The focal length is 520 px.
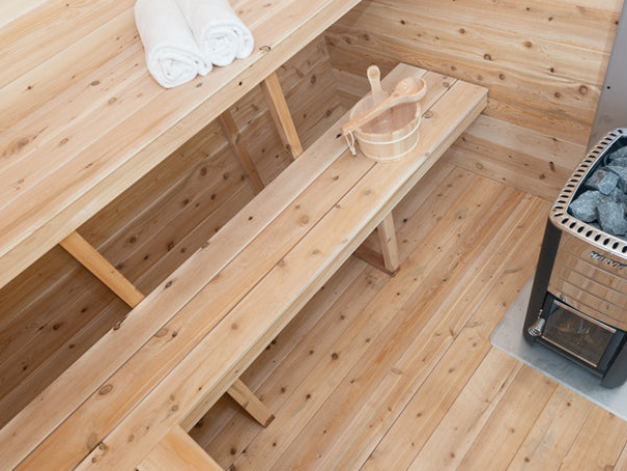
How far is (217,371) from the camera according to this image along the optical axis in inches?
54.7

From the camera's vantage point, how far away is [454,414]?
5.37 ft

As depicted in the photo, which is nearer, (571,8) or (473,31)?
(571,8)

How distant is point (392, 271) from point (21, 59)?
1367mm

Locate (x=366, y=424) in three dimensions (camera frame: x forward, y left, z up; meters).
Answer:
(1.69, -0.18, -0.63)

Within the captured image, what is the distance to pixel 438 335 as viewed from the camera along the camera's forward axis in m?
1.84

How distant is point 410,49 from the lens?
2125 mm

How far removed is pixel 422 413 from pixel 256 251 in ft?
2.47

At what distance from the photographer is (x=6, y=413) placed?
2.05 m

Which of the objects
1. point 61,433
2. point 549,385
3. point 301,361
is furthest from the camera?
point 301,361

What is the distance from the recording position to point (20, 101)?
1575 mm

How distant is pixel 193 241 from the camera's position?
2514mm

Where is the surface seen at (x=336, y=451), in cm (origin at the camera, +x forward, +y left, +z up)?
(166, -8, -70)

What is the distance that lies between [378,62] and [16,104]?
1433 mm

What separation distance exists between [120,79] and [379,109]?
785 millimetres

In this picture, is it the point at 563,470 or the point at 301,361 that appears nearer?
the point at 563,470

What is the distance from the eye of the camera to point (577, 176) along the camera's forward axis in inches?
46.7

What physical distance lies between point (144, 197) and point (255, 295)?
3.11 feet

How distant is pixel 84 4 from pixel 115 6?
0.10 m

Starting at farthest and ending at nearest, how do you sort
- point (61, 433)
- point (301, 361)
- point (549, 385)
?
point (301, 361) > point (549, 385) > point (61, 433)

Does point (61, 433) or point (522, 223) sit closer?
point (61, 433)

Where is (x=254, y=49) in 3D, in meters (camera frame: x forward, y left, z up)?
(1.60, 0.16, 0.54)

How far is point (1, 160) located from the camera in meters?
1.49
